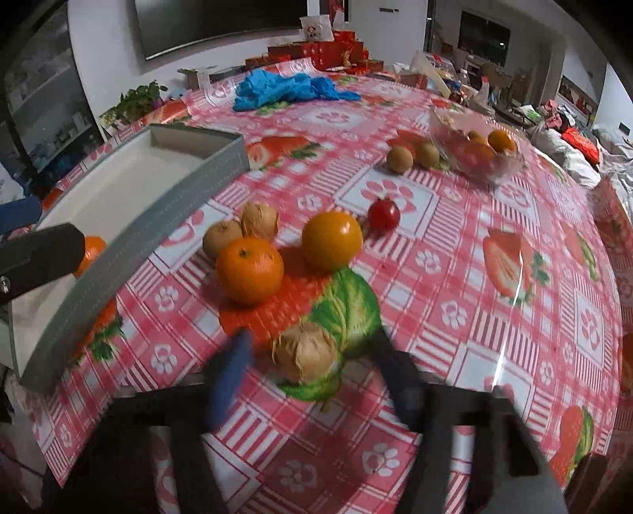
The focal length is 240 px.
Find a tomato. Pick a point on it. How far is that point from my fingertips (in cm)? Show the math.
Where the fingertips would meet: at (312, 337), depth ≈ 12.9 cm
Tomato: at (383, 214), depth ≈ 15.3 cm
Ahead = object depth - fingertip depth = 15.3 - 12.9 = 2.4 cm
Right of the fingertips ≈ 4.7 cm
Down from the fingertips ≈ -7.4 cm
Straight-line distance = √(ahead² + right² + down²) = √(2.4² + 4.7² + (-7.4)²) = 9.1 cm
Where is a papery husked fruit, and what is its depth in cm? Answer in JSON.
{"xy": [307, 352], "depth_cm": 9.7}
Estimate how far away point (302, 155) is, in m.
0.225
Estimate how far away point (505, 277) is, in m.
0.142
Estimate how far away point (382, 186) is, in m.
0.197
